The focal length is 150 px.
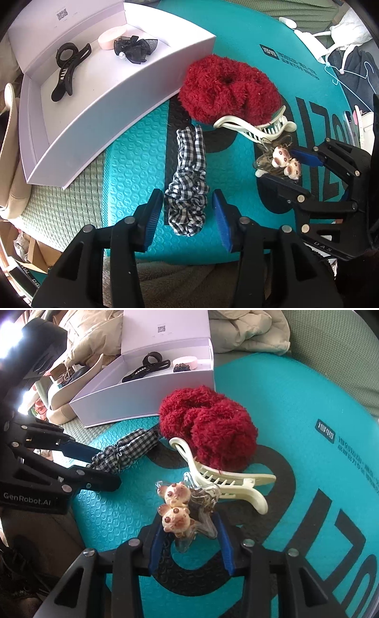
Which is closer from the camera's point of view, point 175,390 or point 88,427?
point 175,390

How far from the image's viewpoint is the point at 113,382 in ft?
0.928

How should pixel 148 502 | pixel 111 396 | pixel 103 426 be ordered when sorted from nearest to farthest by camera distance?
pixel 148 502 → pixel 111 396 → pixel 103 426

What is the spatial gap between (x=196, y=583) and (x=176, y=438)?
0.131 metres

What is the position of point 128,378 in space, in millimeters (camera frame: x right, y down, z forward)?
(-120, -169, 255)

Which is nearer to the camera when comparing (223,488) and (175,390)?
(223,488)

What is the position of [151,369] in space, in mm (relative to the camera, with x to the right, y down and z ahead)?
(-83, -209, 284)

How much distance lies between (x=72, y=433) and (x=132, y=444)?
0.610 ft

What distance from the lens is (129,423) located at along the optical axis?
20.4 centimetres

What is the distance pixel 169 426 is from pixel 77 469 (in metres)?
0.096

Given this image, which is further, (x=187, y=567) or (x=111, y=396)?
(x=111, y=396)

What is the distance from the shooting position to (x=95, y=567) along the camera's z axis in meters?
0.053

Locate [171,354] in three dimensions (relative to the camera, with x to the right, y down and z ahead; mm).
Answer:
(-45, -265, 300)

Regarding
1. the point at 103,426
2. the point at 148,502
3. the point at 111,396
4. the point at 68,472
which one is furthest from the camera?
the point at 103,426

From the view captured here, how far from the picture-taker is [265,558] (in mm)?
57

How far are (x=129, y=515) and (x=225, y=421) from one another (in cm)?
12.2

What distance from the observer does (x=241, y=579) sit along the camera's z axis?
94 millimetres

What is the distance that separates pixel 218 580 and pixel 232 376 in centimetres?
30.4

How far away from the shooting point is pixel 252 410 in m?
0.191

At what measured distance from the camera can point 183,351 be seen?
29.3cm

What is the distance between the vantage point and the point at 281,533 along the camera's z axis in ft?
0.356

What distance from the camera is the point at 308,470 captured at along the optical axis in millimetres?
134

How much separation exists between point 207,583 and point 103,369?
1.253 feet
